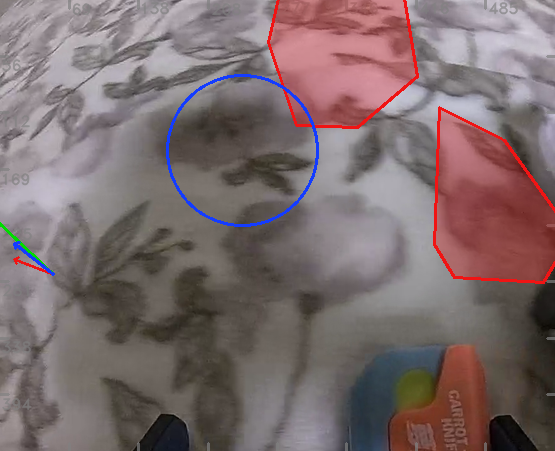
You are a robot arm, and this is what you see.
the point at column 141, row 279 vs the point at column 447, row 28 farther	The point at column 447, row 28.
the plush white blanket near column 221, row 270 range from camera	0.143m.
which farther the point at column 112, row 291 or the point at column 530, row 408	The point at column 112, row 291.
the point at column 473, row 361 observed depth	0.092m.
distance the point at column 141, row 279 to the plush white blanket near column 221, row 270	0.035m.
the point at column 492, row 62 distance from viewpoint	0.175m.
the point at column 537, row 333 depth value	0.110m.
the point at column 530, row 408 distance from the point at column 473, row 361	0.040m.
